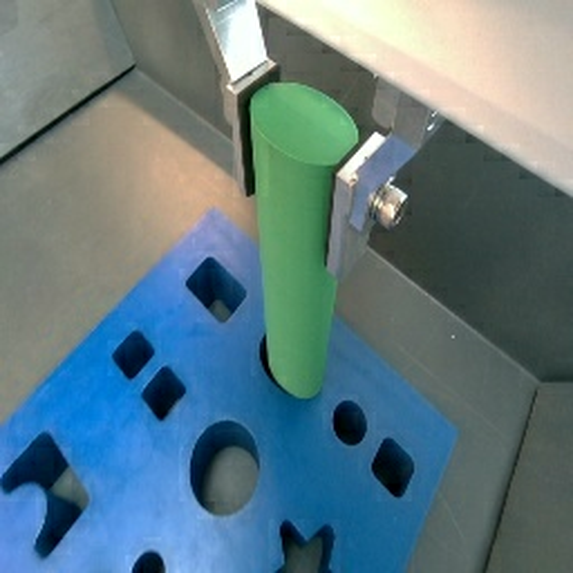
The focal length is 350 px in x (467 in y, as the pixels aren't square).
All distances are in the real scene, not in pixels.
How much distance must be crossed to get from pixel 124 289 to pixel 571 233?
0.36 m

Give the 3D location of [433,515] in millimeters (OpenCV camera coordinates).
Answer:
(113, 127, 255)

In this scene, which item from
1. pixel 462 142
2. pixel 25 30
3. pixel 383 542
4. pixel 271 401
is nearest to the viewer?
pixel 383 542

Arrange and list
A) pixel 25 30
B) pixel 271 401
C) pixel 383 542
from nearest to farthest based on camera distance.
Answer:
pixel 383 542, pixel 271 401, pixel 25 30

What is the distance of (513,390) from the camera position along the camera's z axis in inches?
11.62

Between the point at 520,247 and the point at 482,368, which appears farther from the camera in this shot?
the point at 482,368

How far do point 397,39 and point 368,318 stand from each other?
0.857 feet

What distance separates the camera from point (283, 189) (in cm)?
11.8

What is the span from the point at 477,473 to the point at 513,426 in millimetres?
47

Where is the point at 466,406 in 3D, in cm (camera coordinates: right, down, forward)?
(15.5, 7.5, 28.9)

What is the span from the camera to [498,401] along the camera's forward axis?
0.954 ft

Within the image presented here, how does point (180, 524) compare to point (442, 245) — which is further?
point (442, 245)

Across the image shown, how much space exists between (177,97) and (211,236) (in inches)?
8.98

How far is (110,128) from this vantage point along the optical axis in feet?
1.38

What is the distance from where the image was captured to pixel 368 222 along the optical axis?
114mm

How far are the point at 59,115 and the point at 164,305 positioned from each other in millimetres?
291

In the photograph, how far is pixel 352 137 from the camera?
11.5 centimetres

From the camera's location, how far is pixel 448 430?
0.23 metres

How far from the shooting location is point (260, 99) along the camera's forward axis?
4.86 inches

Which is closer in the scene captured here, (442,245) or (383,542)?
(383,542)

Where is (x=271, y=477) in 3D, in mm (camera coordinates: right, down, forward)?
(-5, 89, 215)

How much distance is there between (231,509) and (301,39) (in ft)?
0.97

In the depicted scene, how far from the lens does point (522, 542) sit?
229 millimetres
